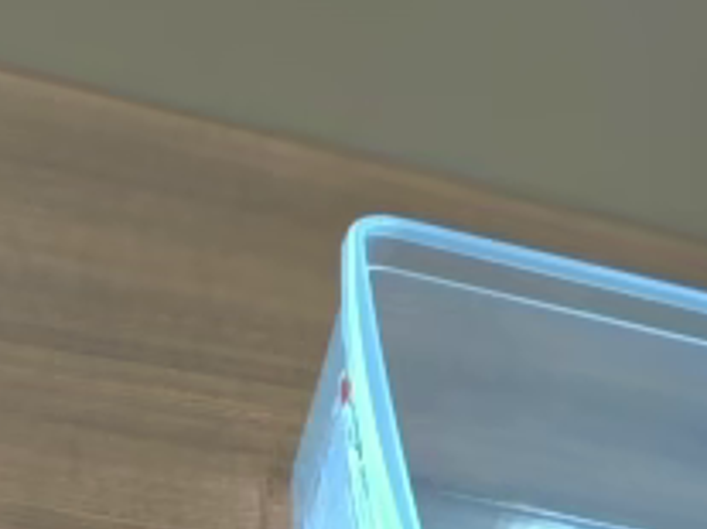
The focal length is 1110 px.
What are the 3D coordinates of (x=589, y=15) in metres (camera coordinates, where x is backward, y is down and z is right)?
(-0.611, -0.135, 0.126)

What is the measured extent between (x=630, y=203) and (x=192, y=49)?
275 mm

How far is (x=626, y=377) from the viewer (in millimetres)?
373

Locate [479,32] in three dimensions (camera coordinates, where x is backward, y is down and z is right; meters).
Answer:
(-0.610, -0.126, 0.068)

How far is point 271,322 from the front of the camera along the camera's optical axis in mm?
460

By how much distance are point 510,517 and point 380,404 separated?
15.9 cm

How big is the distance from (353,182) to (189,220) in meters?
0.121

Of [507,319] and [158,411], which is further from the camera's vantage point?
[158,411]

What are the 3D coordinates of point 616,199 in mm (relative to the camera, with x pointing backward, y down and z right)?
(-674, -38, 155)

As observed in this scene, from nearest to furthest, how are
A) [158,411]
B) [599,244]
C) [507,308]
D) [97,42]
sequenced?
[507,308] < [158,411] < [97,42] < [599,244]

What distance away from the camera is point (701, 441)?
389 millimetres

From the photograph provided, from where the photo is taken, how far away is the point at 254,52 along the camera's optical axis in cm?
60.2

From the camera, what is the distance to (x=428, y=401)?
0.369 m

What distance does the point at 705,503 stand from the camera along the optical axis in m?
0.403

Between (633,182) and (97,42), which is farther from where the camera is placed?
(633,182)

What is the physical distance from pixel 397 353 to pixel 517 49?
307 mm

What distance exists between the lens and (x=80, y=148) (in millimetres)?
537

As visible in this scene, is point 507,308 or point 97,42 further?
point 97,42

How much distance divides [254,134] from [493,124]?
0.137 metres

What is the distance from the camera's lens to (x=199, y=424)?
0.388 meters

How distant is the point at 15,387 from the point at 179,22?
276 mm

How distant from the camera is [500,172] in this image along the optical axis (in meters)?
0.656

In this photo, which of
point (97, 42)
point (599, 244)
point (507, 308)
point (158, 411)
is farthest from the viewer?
point (599, 244)
